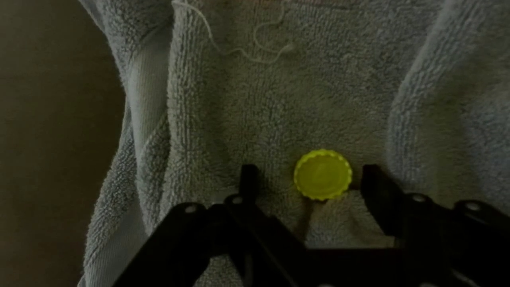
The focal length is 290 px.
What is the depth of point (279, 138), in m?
0.154
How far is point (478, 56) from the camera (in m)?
0.122
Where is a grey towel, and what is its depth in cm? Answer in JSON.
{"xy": [385, 92], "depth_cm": 14.4}
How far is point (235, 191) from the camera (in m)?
0.160
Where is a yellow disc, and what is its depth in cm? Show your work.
Location: (323, 172)
Opposite edges: (294, 171), (351, 178)
Apparent size = sqrt((351 - 294)^2 + (178 - 171)^2) = 57 px
True size: about 3.0 cm
Depth = focal length * true size / apparent size = 290 * 3.0 / 57 = 15.3 cm
